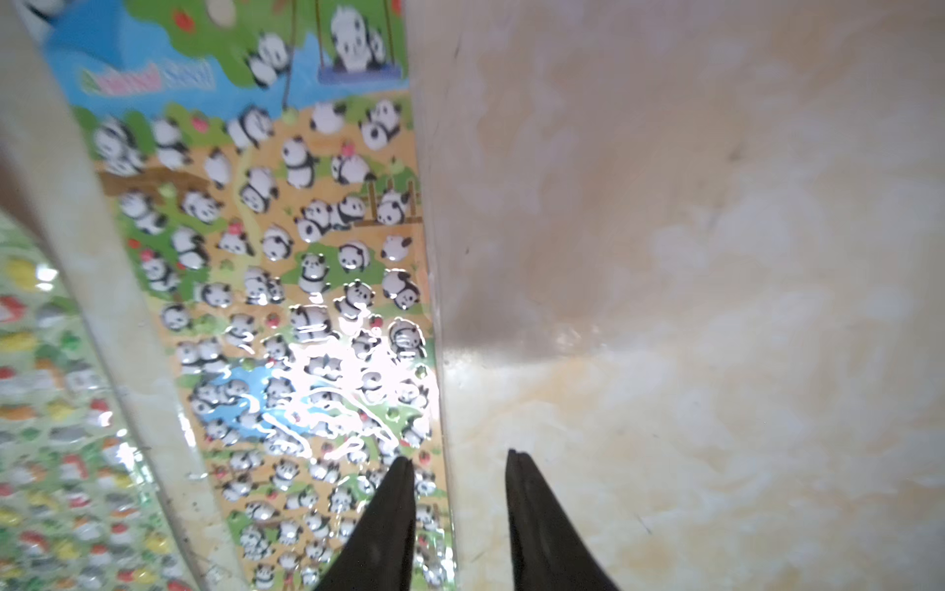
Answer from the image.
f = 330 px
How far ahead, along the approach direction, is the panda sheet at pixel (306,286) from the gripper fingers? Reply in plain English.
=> The axial distance from the jaws to the panda sheet at pixel (306,286) is 0.037 meters.
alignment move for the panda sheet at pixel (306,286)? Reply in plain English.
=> The lateral and vertical move bringing the gripper in line with the panda sheet at pixel (306,286) is 0.054 meters left and 0.038 meters up.
